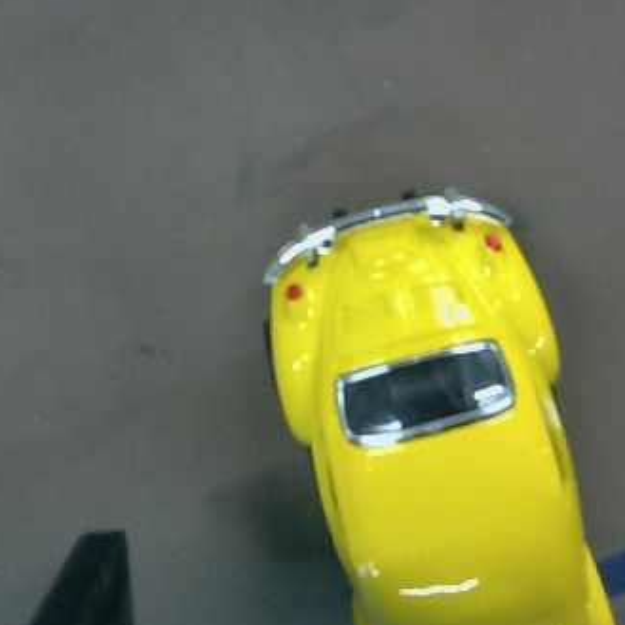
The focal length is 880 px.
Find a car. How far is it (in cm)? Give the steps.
Pixel: (413, 350)
Edges: (316, 480), (564, 429)
Size in pixels = √((564 - 316)² + (480 - 429)²) = 253 px
True size ≈ 3.9 cm
Distance = focal length · true size / size in pixels = 880 · 3.9 / 253 = 13.6 cm
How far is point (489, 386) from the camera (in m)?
0.128
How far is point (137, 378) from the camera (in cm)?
16.5
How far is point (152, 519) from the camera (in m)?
0.175
